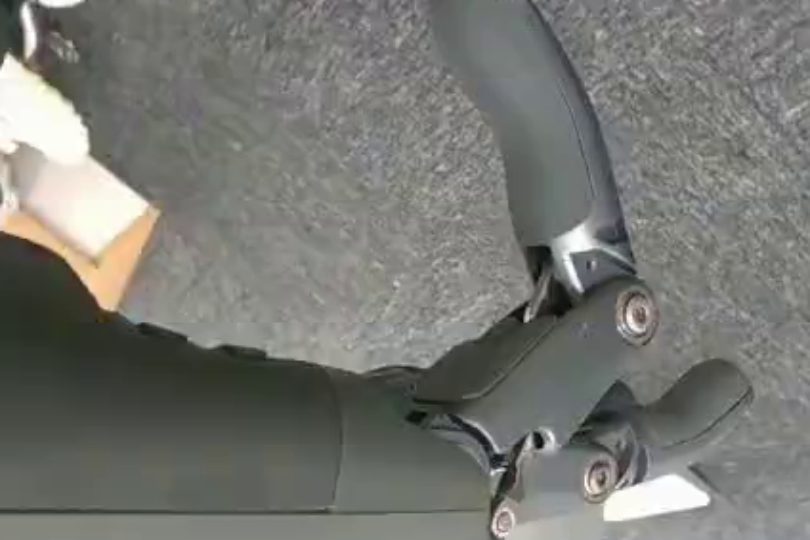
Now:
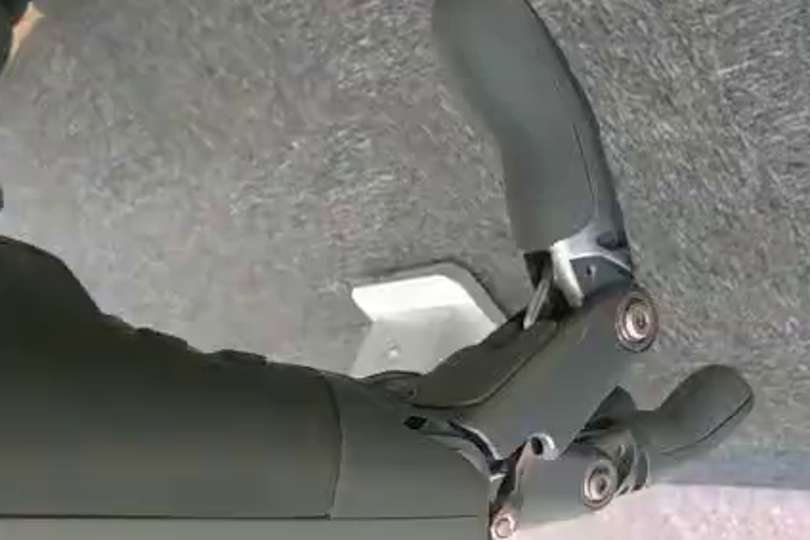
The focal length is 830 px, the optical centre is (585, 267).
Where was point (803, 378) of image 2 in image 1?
out of view
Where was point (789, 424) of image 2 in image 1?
out of view
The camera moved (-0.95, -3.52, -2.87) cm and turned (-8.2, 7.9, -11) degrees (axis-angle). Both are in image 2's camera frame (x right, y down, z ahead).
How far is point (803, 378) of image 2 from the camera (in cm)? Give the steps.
Match in image 1: out of view, so can't triangulate
Depth ≈ 104.1 cm
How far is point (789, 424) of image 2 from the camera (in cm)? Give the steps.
Match in image 1: out of view, so can't triangulate
Depth ≈ 112.9 cm
